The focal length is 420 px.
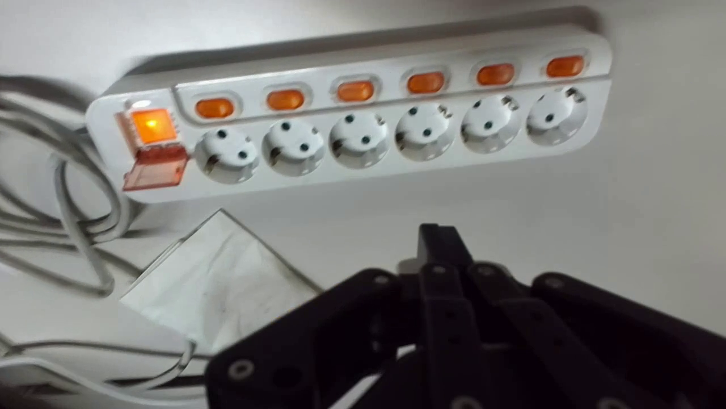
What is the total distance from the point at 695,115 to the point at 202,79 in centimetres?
35.2

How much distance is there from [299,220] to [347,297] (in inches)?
9.24

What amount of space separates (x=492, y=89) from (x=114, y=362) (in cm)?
43.2

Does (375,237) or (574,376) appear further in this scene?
(375,237)

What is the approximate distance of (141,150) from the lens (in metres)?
0.26

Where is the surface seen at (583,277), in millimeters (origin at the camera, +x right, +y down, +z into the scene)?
(213, 69, 408)

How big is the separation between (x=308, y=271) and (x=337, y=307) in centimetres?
27.0

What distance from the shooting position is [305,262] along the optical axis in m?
0.36

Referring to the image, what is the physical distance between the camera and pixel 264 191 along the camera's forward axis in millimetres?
322

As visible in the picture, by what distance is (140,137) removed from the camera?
0.25m

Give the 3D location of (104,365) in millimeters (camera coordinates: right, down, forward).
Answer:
(-262, 159, 418)

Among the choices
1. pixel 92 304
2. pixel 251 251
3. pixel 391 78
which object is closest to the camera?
pixel 391 78

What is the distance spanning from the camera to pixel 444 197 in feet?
1.11

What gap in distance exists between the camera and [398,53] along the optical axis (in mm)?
247

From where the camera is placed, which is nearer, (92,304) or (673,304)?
(92,304)

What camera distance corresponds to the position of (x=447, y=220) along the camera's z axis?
352mm

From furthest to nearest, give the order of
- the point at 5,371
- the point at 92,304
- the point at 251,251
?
the point at 5,371
the point at 92,304
the point at 251,251

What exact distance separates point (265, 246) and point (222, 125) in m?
0.13

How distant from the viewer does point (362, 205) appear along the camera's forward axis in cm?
33.6

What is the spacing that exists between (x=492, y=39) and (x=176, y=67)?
0.652 ft

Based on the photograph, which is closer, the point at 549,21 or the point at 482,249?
the point at 549,21

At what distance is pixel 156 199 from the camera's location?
27.1cm

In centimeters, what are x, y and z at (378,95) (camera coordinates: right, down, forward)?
(0.8, -6.7, 25.2)
